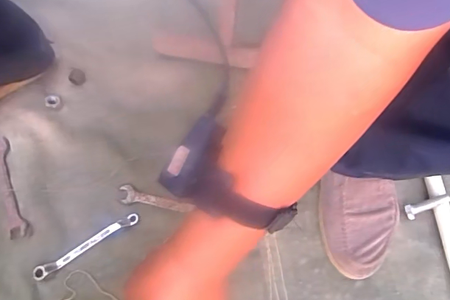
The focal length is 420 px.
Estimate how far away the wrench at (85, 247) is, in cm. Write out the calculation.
Edges: (33, 277), (139, 216)
Real size across the line of sight: about 15.5 cm
Apparent size = sqrt((139 - 33)^2 + (277 - 216)^2) = 122 px
Depth = focal length * real size / apparent size = 420 * 15.5 / 122 = 53.4 cm
